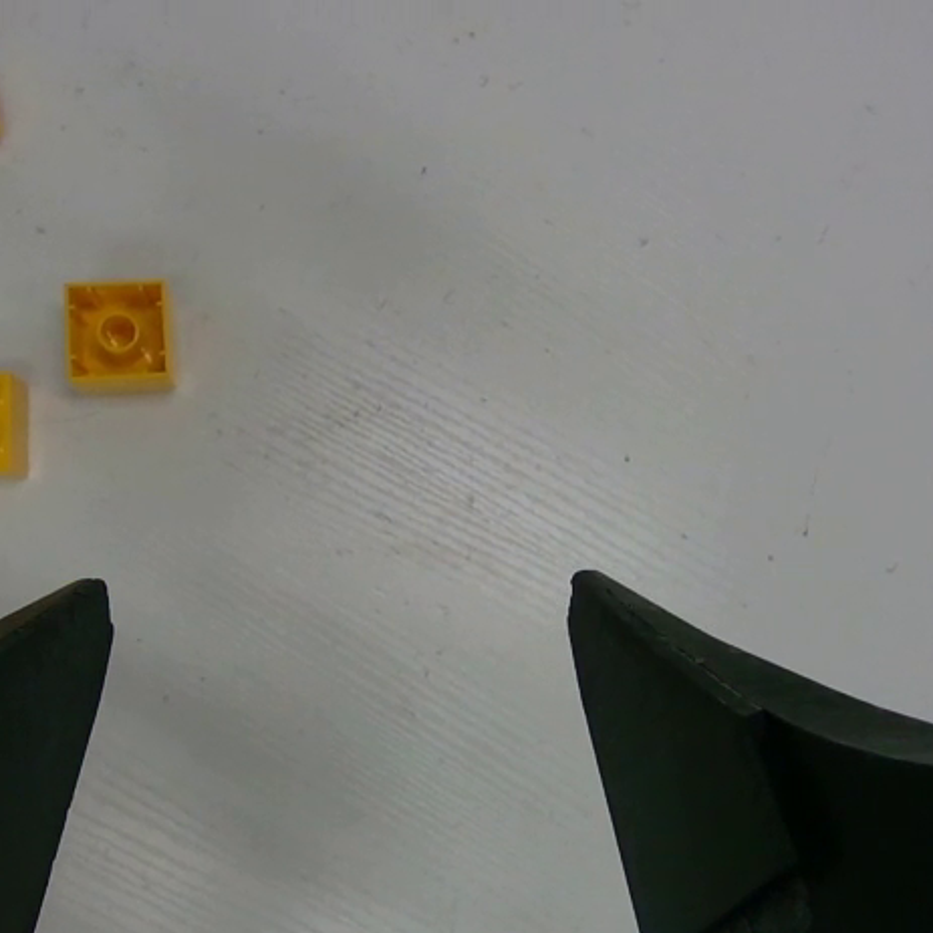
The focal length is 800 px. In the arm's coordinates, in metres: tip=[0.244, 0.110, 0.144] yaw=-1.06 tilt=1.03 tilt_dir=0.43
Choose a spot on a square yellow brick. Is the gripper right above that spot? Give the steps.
Square yellow brick: at (117, 321)
Where the gripper would land: (306, 602)
Error right in the image ≈ -0.063 m
Error up in the image ≈ 0.089 m
Image right, in the arm's axes = (cos(yaw), sin(yaw)) = (cos(-1.06), sin(-1.06)) = (0.489, -0.872)
Image up, in the arm's axes = (-sin(yaw), cos(yaw)) = (0.872, 0.489)
Move = error right * image right + error up * image up = -0.063 * (0.489, -0.872) + 0.089 * (0.872, 0.489) = (0.047, 0.098) m
New position = tip + move = (0.244, 0.110) + (0.047, 0.098) = (0.291, 0.208) m
Distance to move = sqrt(0.047^2 + 0.098^2) = 0.109 m
Lined up (within 0.02 m)? 0.109 >= 0.02, so no
